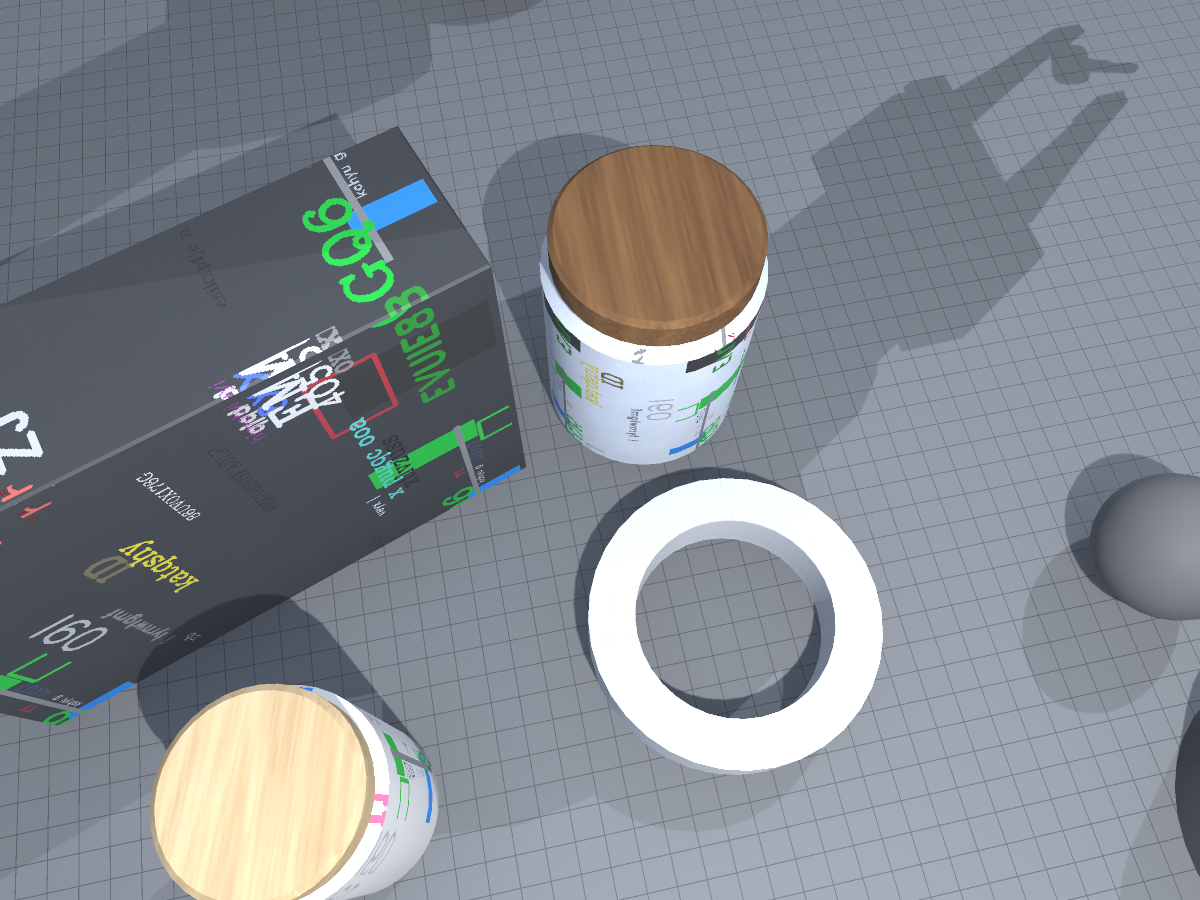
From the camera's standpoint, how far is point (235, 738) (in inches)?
9.64

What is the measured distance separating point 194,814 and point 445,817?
0.127m

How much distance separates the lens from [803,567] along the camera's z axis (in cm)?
37.4

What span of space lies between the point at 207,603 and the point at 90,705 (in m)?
0.070

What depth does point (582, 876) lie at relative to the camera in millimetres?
340

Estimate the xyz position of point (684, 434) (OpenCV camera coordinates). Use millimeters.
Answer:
(34, -6, 375)

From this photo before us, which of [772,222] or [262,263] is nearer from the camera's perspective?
[262,263]

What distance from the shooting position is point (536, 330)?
0.428m

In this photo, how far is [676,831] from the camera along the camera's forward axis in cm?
34.6

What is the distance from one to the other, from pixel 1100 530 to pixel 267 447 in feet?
1.006

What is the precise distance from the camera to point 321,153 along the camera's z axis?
1.528 ft

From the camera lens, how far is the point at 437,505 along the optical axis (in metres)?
0.382

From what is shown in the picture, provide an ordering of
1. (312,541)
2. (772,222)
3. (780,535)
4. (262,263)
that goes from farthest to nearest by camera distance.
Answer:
1. (772,222)
2. (780,535)
3. (312,541)
4. (262,263)

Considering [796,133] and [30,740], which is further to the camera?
[796,133]

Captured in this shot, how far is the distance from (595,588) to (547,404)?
95 mm

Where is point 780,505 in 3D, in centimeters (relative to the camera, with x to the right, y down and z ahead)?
(7.2, 2.2, 37.0)

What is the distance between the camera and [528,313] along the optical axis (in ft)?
1.415

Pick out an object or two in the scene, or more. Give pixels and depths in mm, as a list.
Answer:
- box [238, 419]: 255 mm
